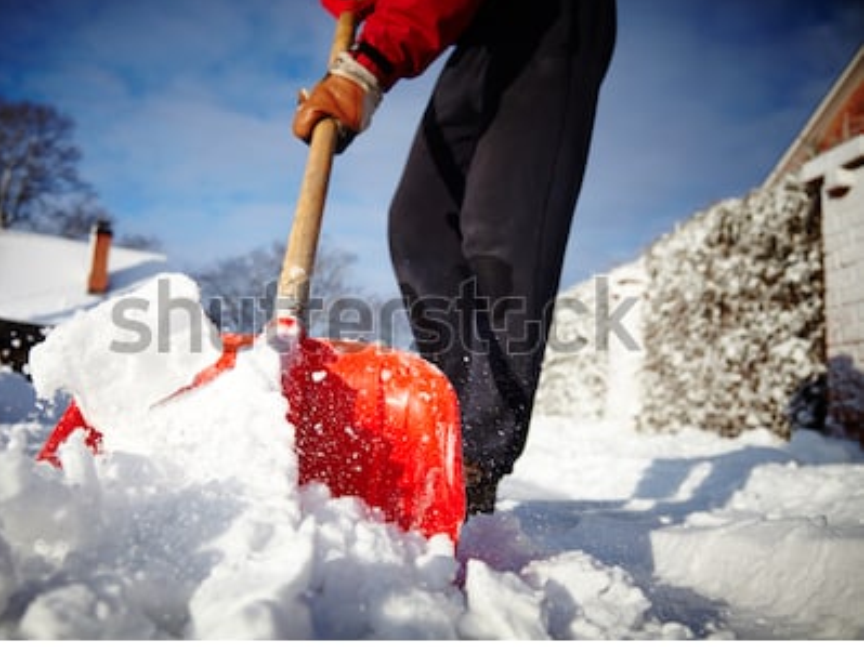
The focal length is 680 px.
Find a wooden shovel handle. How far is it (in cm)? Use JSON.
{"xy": [310, 202], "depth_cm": 92.8}
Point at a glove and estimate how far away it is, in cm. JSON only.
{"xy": [341, 100], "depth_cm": 95.2}
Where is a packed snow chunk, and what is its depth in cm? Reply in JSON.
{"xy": [128, 351], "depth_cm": 74.5}
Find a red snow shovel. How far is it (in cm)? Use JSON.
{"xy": [347, 386], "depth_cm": 79.6}
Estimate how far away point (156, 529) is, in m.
0.60
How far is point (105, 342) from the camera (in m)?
0.75
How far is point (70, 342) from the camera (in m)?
0.74
